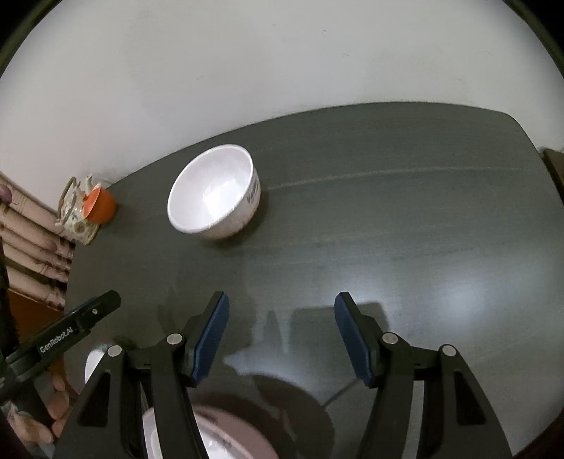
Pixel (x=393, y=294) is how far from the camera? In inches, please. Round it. About 7 in
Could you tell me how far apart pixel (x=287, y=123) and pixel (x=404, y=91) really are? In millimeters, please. About 219 mm
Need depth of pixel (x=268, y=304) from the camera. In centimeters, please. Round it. About 22 cm
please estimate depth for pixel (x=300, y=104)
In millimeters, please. About 320 mm
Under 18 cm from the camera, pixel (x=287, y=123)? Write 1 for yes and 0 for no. 0
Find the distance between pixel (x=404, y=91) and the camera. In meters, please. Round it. About 0.27 m
